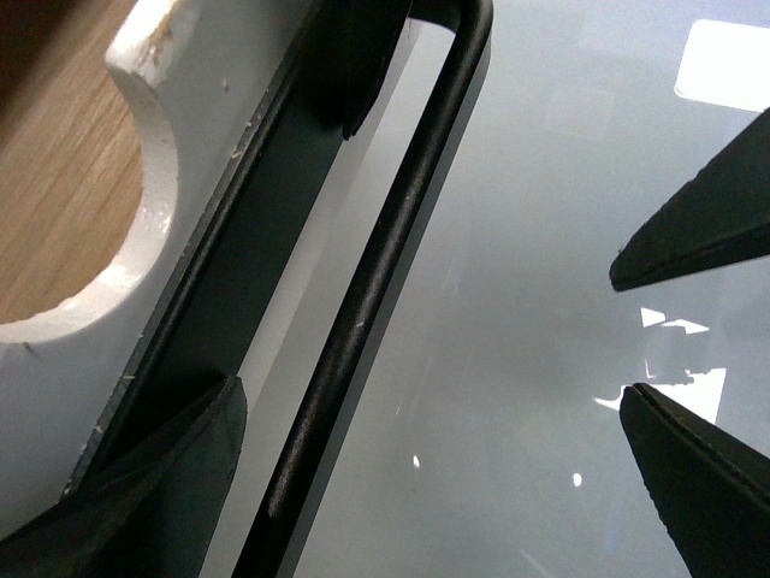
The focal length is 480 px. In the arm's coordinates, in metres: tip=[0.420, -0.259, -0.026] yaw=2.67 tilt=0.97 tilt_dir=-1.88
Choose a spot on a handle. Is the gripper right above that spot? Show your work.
Handle: at (282, 524)
Going straight down, the gripper lands at: (467, 462)
Gap right in the image ≈ -0.021 m
Gap up in the image ≈ -0.024 m
Image right, in the arm's axes = (cos(yaw), sin(yaw)) = (cos(2.67), sin(2.67)) = (-0.891, 0.454)
Image up, in the arm's axes = (-sin(yaw), cos(yaw)) = (-0.454, -0.891)
Move = gap right × image right + gap up × image up = -0.021 × (-0.891, 0.454) + (-0.024) × (-0.454, -0.891) = (0.030, 0.012) m
New position = tip + move = (0.420, -0.259) + (0.030, 0.012) = (0.450, -0.247) m
Length of the move = √(0.030² + 0.012²) = 0.032 m
Lined up (within 0.02 m)? 0.032 ≥ 0.02, so no
